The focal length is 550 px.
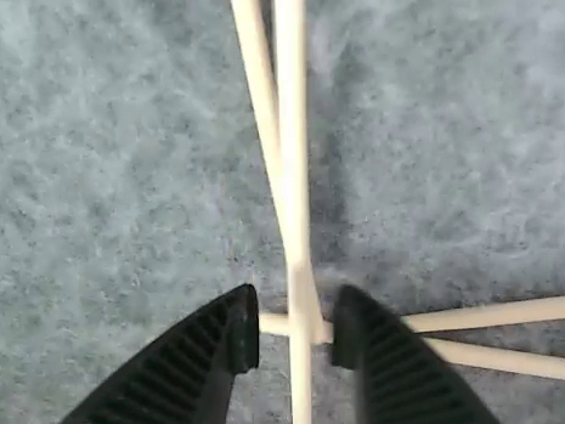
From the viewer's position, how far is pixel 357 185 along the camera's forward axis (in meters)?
0.147

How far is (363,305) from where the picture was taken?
0.125 metres

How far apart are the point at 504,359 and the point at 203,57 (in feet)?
0.392

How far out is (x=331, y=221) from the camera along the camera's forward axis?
0.153 m

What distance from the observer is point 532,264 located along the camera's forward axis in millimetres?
152

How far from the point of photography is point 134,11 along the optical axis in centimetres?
13.5

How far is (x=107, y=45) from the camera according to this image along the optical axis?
0.461ft

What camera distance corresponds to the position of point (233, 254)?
0.537 ft

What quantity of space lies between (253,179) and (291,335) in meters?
0.048

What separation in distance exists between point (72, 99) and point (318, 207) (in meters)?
0.072

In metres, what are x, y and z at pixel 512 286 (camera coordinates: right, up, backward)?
(0.065, -0.021, -0.155)

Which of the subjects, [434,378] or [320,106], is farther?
[320,106]

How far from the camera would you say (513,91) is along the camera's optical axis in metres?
0.132

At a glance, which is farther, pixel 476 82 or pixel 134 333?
pixel 134 333

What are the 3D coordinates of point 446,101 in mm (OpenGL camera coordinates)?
(40, 27, -135)

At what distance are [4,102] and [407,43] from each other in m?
0.108

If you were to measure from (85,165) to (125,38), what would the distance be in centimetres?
3.9

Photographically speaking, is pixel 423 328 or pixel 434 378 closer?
pixel 434 378

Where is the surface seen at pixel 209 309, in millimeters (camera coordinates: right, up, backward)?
(-16, -21, -120)

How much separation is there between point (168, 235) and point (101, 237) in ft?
0.070

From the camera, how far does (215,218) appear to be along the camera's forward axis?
0.159 m
